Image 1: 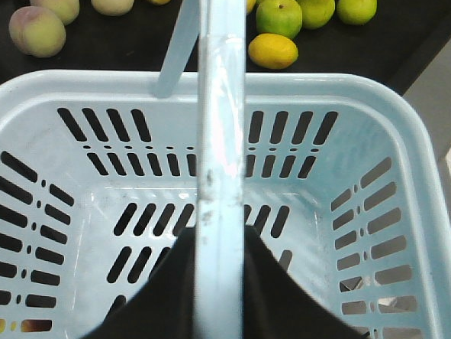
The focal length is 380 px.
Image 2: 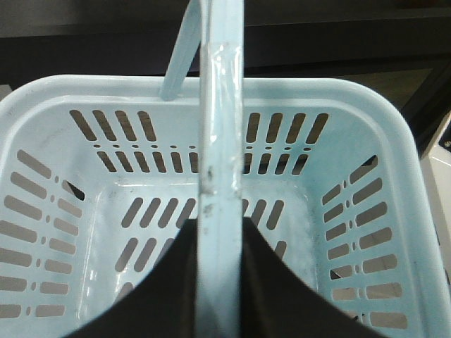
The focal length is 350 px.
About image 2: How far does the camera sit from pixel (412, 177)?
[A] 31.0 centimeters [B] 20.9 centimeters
B
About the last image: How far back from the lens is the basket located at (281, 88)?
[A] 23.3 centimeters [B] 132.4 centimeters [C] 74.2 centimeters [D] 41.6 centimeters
A
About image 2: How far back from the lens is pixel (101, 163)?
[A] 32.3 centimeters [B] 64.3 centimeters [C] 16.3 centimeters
A
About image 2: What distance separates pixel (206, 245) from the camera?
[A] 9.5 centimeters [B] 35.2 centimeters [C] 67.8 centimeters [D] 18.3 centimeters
A
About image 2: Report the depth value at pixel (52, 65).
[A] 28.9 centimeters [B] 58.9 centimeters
B
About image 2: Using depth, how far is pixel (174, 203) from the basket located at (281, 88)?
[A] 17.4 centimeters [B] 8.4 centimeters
A
